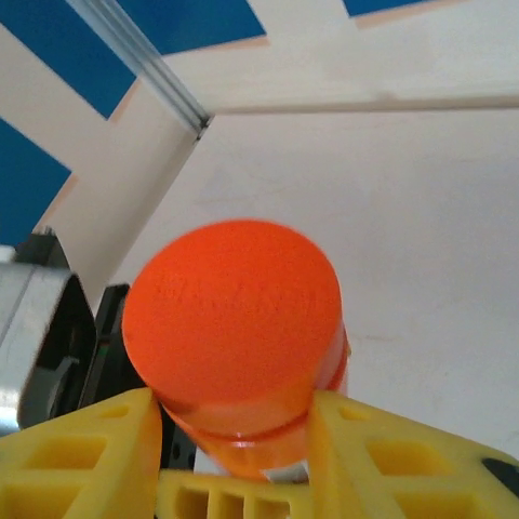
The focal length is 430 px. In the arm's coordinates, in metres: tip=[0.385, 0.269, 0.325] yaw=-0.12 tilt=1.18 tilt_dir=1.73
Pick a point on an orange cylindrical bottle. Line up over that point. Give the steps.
Orange cylindrical bottle: at (235, 335)
Where the gripper would land: (235, 411)
Error right in the image ≈ 0.009 m
Error up in the image ≈ 0.011 m
Image right, in the arm's axes = (cos(yaw), sin(yaw)) = (cos(-0.12), sin(-0.12)) = (0.993, -0.120)
Image up, in the arm's axes = (-sin(yaw), cos(yaw)) = (0.120, 0.993)
Move = error right × image right + error up × image up = 0.009 × (0.993, -0.120) + 0.011 × (0.120, 0.993) = (0.010, 0.010) m
Goal = tip + move = (0.385, 0.269) + (0.010, 0.010) = (0.395, 0.279) m
Length of the move = √(0.010² + 0.010²) = 0.014 m
Lined up before the move (within 0.02 m)? 0.014 < 0.02, so yes
